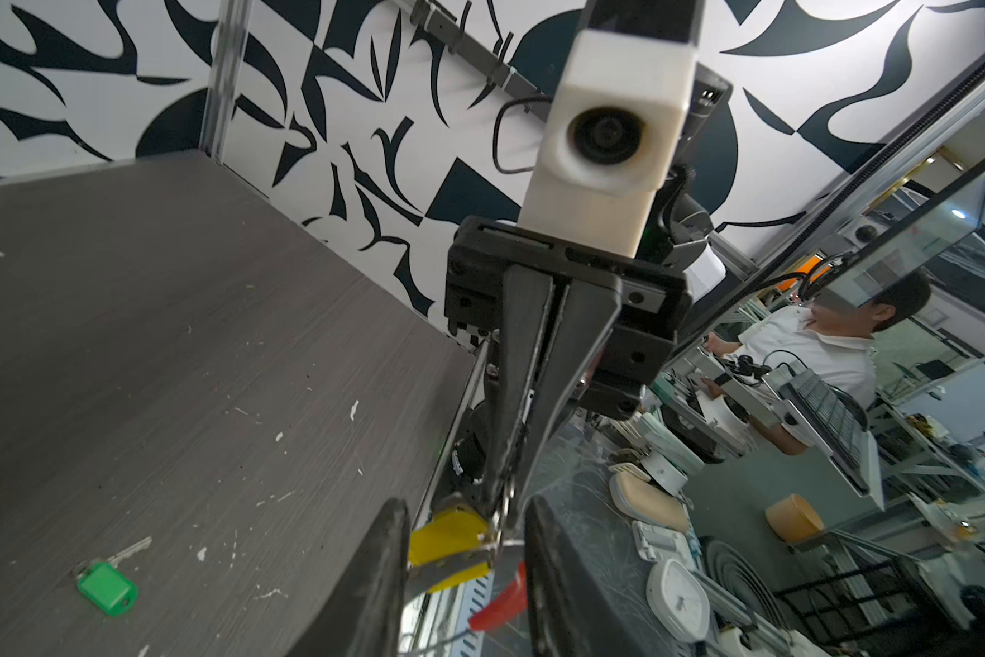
(1) Suppose you stand behind the camera facing the same way. Which shoulder, right or left, is the green key @ [105, 585] closer to?
Solution: left
(2) If this photo were turned upside down, would the yellow tag @ [452, 534] show up to the left or right of the green key @ [105, 585]?
Solution: left
